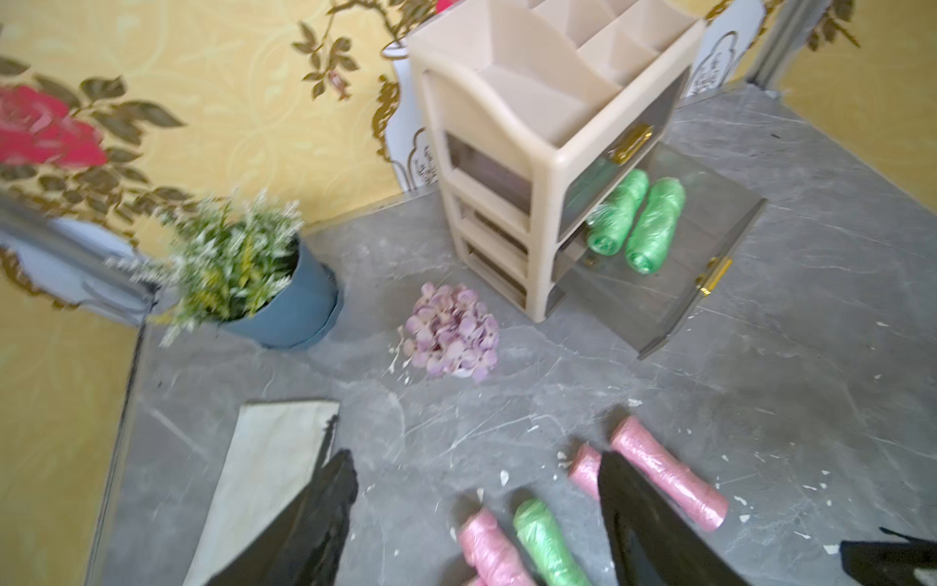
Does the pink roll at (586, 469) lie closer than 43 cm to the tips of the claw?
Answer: yes
